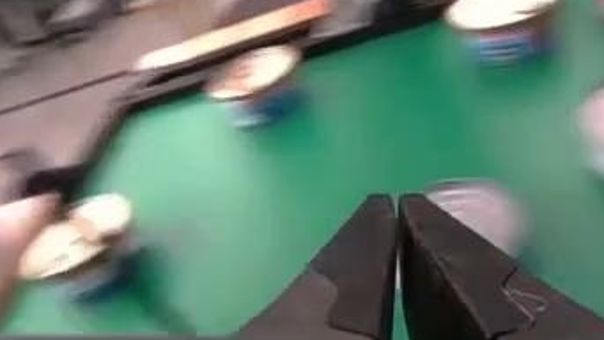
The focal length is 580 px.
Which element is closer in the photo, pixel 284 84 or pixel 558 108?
pixel 558 108

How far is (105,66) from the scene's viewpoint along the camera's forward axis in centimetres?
352.9

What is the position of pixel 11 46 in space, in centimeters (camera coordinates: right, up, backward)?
(-215.4, 92.4, -434.1)

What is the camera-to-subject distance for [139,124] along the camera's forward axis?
0.704 metres

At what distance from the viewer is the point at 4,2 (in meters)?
4.132

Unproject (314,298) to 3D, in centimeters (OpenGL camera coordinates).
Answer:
(0.2, -1.4, -6.7)

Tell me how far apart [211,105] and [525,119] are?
36.3cm

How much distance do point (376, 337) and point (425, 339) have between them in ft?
0.089

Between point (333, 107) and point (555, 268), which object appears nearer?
point (555, 268)

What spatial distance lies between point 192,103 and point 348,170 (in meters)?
0.287

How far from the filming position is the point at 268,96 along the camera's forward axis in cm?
55.8

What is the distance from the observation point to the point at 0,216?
12.31 inches

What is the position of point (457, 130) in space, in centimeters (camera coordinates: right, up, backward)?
(12.3, 3.2, -44.5)

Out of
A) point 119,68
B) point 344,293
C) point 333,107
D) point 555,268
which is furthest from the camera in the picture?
point 119,68

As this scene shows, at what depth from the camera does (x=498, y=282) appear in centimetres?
6.9

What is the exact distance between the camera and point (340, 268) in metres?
0.074

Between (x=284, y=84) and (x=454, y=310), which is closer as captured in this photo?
(x=454, y=310)

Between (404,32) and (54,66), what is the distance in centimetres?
384.3

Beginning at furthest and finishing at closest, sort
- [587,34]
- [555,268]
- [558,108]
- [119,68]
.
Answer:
[119,68], [587,34], [558,108], [555,268]

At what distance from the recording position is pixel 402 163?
0.445 m

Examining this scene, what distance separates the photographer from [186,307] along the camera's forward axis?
0.432 metres

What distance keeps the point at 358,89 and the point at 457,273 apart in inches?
19.32

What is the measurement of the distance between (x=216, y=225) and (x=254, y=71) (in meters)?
0.175
